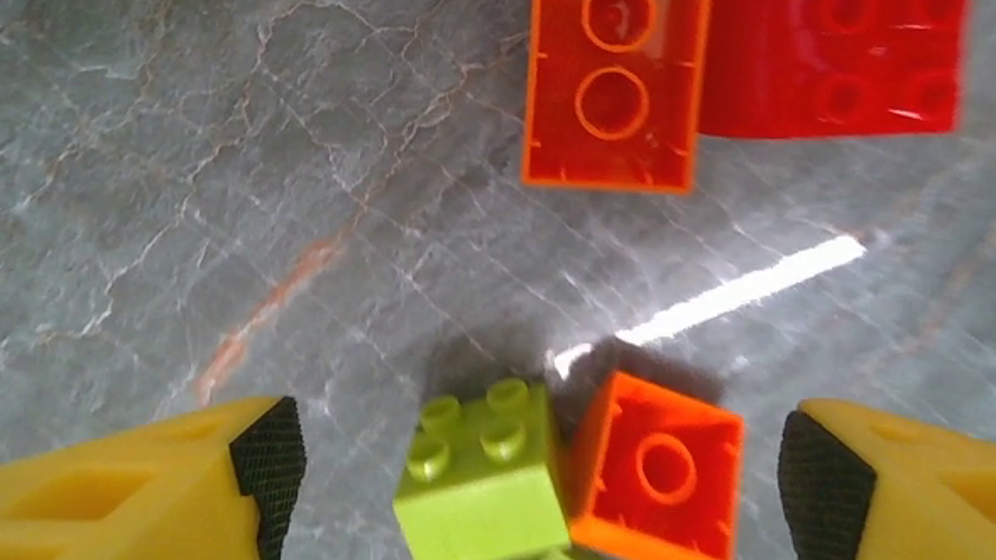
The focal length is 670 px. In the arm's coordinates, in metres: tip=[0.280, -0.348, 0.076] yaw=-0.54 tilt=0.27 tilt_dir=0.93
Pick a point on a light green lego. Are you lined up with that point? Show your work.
Light green lego: at (479, 503)
Spot straight below the gripper: (535, 288)
Error right in the picture ≈ -0.012 m
Error up in the picture ≈ -0.033 m
Picture right, in the arm's axes = (cos(yaw), sin(yaw)) = (cos(-0.54), sin(-0.54)) = (0.858, -0.514)
Picture up, in the arm's axes = (-sin(yaw), cos(yaw)) = (0.514, 0.858)
Move = error right × picture right + error up × picture up = -0.012 × (0.858, -0.514) + (-0.033) × (0.514, 0.858) = (-0.027, -0.022) m
Goal = tip + move = (0.280, -0.348) + (-0.027, -0.022) = (0.253, -0.370) m
Distance to move = √((-0.027)² + (-0.022)²) = 0.035 m
Lined up (within 0.02 m)? 0.035 ≥ 0.02, so no
